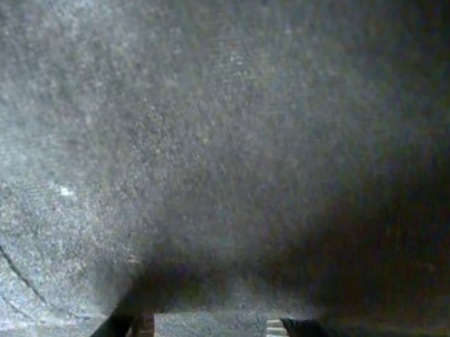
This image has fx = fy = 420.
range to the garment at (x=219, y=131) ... 78 mm.
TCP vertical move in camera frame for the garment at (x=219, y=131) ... Up.
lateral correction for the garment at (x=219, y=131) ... Right by 2 mm.
